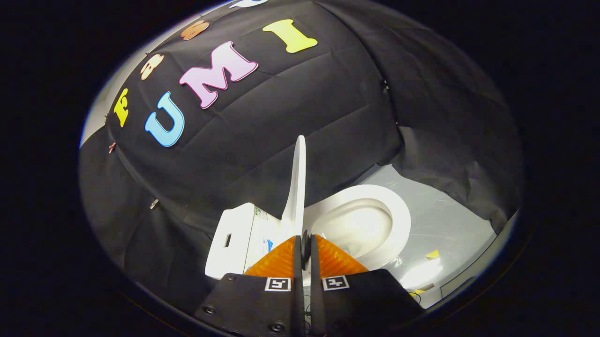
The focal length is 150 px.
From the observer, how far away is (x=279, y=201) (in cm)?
111.6

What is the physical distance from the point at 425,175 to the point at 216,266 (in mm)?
1378

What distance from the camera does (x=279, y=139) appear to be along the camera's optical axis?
2.643ft

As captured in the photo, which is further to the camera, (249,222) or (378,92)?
(378,92)

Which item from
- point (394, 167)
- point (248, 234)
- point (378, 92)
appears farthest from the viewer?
point (394, 167)

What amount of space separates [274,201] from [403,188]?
0.961 meters

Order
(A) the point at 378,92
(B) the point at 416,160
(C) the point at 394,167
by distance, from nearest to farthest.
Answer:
(A) the point at 378,92, (B) the point at 416,160, (C) the point at 394,167

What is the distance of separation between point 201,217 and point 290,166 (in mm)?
1008

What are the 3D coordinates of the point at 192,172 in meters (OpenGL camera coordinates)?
(-0.758, -0.019, -0.814)

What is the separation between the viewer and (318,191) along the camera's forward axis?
110.9 cm

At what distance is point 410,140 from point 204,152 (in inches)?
55.12

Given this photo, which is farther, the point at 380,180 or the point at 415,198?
the point at 380,180

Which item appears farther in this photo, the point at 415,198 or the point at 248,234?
the point at 415,198

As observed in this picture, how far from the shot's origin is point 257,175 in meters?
0.929

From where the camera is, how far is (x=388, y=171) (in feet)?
3.648

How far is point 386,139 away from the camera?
0.943 m

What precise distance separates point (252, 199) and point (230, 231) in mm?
573

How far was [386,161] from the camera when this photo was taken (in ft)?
3.642

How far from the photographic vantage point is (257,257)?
395 millimetres

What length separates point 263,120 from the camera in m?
0.721

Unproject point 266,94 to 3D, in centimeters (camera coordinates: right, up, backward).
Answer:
(-18.8, 42.6, -63.5)

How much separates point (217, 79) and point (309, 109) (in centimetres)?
53.1

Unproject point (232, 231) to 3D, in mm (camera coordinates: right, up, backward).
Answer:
(-281, -273, -493)
